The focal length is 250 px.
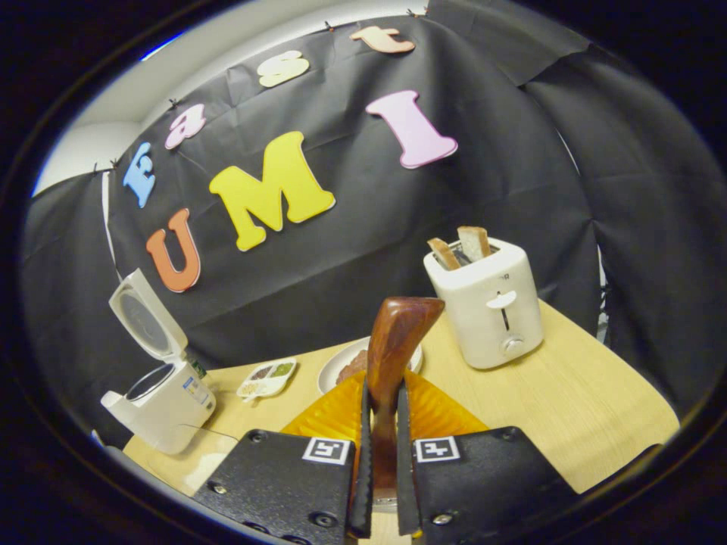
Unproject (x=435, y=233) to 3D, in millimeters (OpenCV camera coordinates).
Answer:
(186, -115, 601)

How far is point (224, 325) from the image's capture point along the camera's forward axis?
2.376 ft

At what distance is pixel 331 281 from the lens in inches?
26.41

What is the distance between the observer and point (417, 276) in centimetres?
63.5

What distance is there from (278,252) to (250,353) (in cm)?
42.2

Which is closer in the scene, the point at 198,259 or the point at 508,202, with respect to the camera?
the point at 508,202

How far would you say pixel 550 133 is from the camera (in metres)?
0.442

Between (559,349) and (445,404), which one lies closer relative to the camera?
(445,404)

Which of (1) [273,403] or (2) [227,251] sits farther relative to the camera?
(2) [227,251]

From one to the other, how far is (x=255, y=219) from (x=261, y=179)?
0.474ft

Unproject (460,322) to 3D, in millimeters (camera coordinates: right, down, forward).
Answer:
(118, 70, 275)

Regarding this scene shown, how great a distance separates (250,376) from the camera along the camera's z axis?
536mm

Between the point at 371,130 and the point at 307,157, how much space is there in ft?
0.651

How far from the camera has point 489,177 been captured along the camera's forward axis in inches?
21.23

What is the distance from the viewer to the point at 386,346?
10.2 cm

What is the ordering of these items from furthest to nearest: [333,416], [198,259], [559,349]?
[198,259]
[559,349]
[333,416]

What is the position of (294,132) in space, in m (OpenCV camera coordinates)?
(-0.212, -0.478, 0.597)

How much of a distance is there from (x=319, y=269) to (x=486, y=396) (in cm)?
54.1

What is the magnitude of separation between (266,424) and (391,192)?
2.135 ft

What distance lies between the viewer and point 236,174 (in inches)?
25.31

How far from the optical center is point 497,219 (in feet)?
1.853

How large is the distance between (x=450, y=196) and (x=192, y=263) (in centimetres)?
84.1

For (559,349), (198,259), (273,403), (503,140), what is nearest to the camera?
(559,349)
